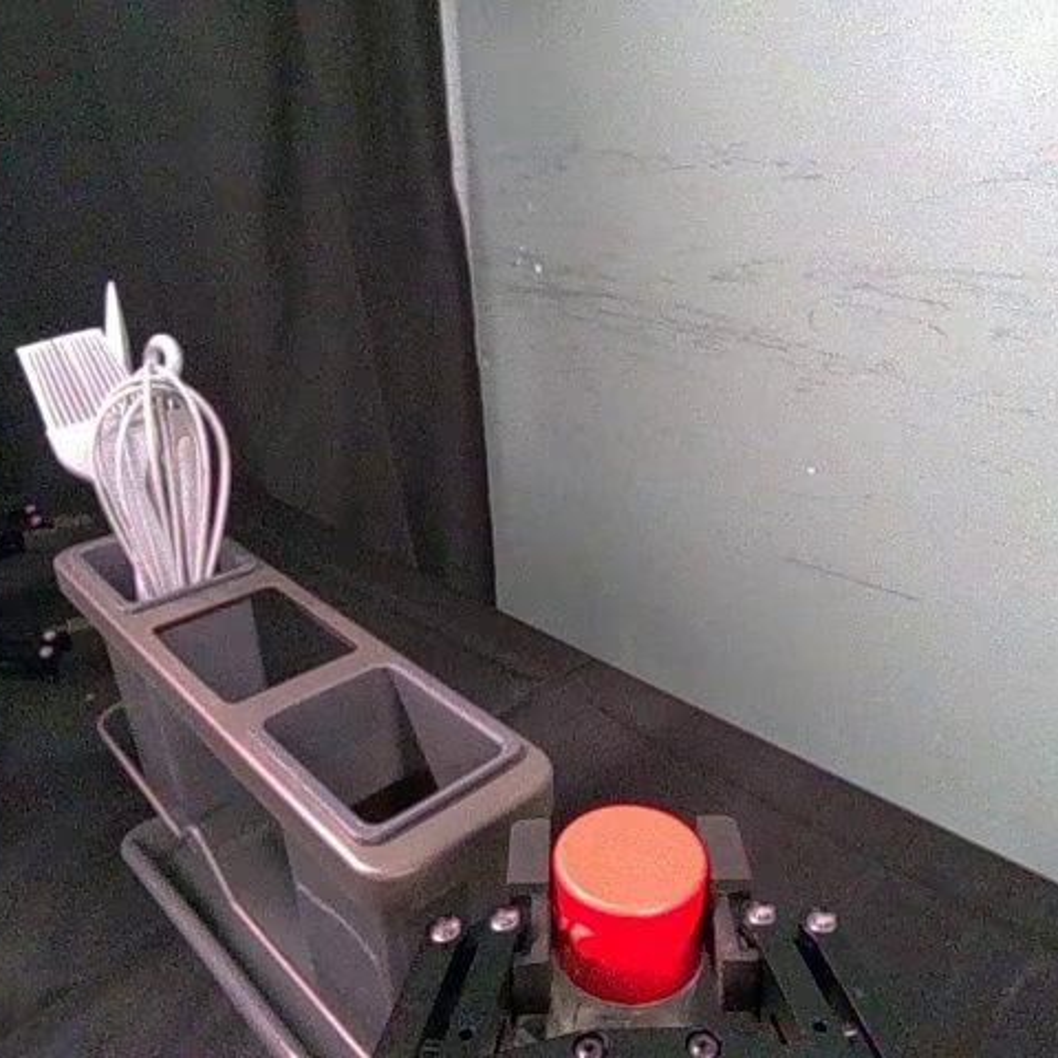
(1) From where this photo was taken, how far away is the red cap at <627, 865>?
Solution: approximately 5.6 inches
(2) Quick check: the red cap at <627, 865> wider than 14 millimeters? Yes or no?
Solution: yes
